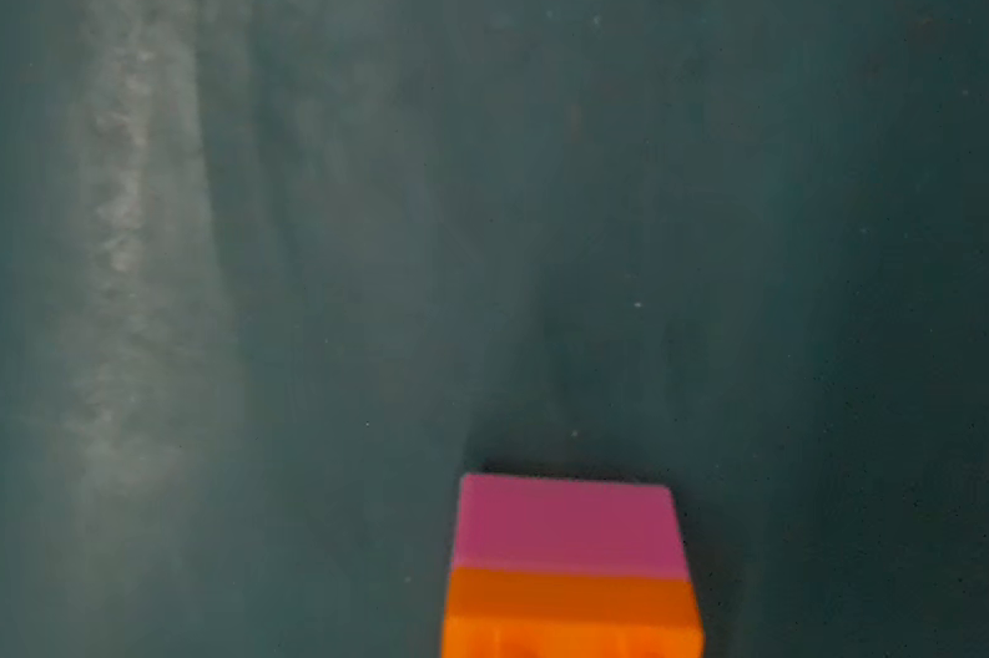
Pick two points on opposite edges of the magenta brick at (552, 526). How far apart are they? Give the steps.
Real size: about 3.2 cm
Edges: (458, 520), (679, 534)
Apparent size = sqrt((679 - 458)^2 + (534 - 520)^2) = 221 px
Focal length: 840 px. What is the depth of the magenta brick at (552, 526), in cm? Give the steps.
Depth = focal length * real size / apparent size = 840 * 3.2 / 221 = 12.2 cm
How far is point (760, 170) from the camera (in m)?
0.130
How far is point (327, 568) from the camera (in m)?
0.136
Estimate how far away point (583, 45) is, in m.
0.126
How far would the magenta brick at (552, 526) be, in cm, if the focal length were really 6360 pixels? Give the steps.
Depth = focal length * real size / apparent size = 6360 * 3.2 / 221 = 92.1 cm
